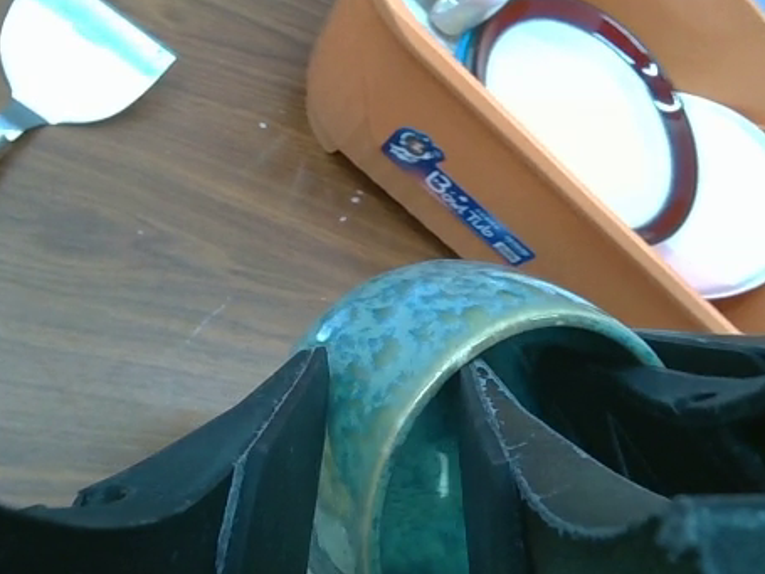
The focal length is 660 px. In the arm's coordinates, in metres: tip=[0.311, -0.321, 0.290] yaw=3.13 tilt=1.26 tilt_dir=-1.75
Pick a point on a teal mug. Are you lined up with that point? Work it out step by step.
Teal mug: pixel (384, 349)
Where the gripper would land, going straight down: (389, 377)
Gap right in the image ≈ -0.003 m
Gap up in the image ≈ 0.006 m
Image right, in the arm's axes = (cos(yaw), sin(yaw)) = (cos(3.13), sin(3.13)) = (-1.000, 0.012)
Image up, in the arm's axes = (-sin(yaw), cos(yaw)) = (-0.012, -1.000)
Move = gap right × image right + gap up × image up = -0.003 × (-1.000, 0.012) + 0.006 × (-0.012, -1.000) = (0.003, -0.006) m
Goal = tip + move = (0.311, -0.321) + (0.003, -0.006) = (0.314, -0.327) m
Distance to move = √(0.003² + (-0.006)²) = 0.007 m
Lined up (within 0.02 m)? 0.007 < 0.02, so yes
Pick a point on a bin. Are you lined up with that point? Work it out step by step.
Bin: pixel (432, 96)
Where the gripper would land, going straight down: (389, 377)
Gap right in the image ≈ 0.082 m
Gap up in the image ≈ 0.185 m
Image right, in the arm's axes = (cos(yaw), sin(yaw)) = (cos(3.13), sin(3.13)) = (-1.000, 0.012)
Image up, in the arm's axes = (-sin(yaw), cos(yaw)) = (-0.012, -1.000)
Move = gap right × image right + gap up × image up = 0.082 × (-1.000, 0.012) + 0.185 × (-0.012, -1.000) = (-0.084, -0.184) m
Goal = tip + move = (0.311, -0.321) + (-0.084, -0.184) = (0.227, -0.505) m
Distance to move = √((-0.084)² + (-0.184)²) = 0.202 m
Lined up (within 0.02 m)? 0.202 ≥ 0.02, so no
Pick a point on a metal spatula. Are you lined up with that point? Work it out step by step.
Metal spatula: pixel (64, 47)
Where the gripper would land, going straight down: (389, 377)
Gap right in the image ≈ -0.103 m
Gap up in the image ≈ 0.234 m
Image right, in the arm's axes = (cos(yaw), sin(yaw)) = (cos(3.13), sin(3.13)) = (-1.000, 0.012)
Image up, in the arm's axes = (-sin(yaw), cos(yaw)) = (-0.012, -1.000)
Move = gap right × image right + gap up × image up = -0.103 × (-1.000, 0.012) + 0.234 × (-0.012, -1.000) = (0.100, -0.235) m
Goal = tip + move = (0.311, -0.321) + (0.100, -0.235) = (0.411, -0.556) m
Distance to move = √(0.100² + (-0.235)²) = 0.255 m
Lined up (within 0.02 m)? 0.255 ≥ 0.02, so no
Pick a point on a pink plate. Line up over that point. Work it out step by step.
Pink plate: pixel (743, 206)
Where the gripper would land, going straight down: (389, 377)
Gap right in the image ≈ 0.368 m
Gap up in the image ≈ 0.197 m
Image right, in the arm's axes = (cos(yaw), sin(yaw)) = (cos(3.13), sin(3.13)) = (-1.000, 0.012)
Image up, in the arm's axes = (-sin(yaw), cos(yaw)) = (-0.012, -1.000)
Move = gap right × image right + gap up × image up = 0.368 × (-1.000, 0.012) + 0.197 × (-0.012, -1.000) = (-0.370, -0.193) m
Goal = tip + move = (0.311, -0.321) + (-0.370, -0.193) = (-0.059, -0.514) m
Distance to move = √((-0.370)² + (-0.193)²) = 0.417 m
Lined up before moving (within 0.02 m)? 0.417 ≥ 0.02, so no
